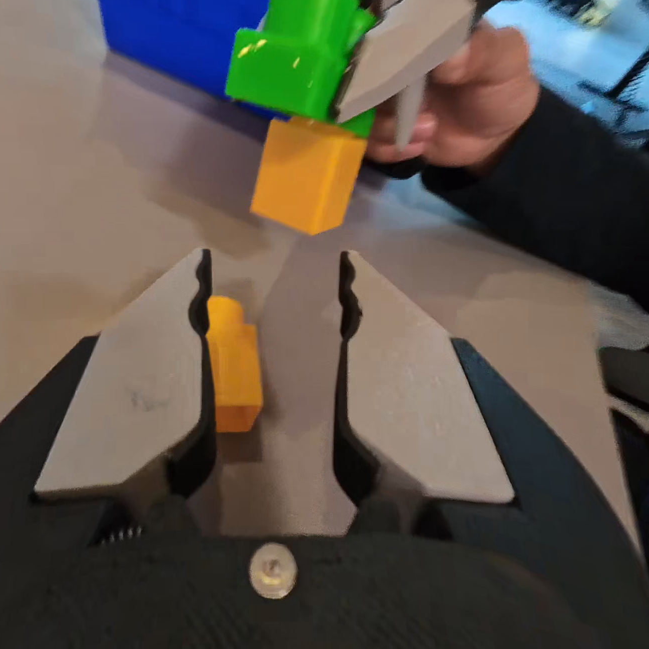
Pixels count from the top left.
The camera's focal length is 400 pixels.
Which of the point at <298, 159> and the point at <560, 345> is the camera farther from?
The point at <560, 345>.
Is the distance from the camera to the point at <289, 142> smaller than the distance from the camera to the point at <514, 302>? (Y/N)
Y.
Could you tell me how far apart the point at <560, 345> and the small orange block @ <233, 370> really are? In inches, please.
9 inches.
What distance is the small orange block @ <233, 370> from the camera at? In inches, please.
7 inches.
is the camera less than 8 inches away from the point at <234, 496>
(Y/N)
Y.
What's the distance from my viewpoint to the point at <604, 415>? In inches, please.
11 inches.
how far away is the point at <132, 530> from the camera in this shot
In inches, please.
3 inches.
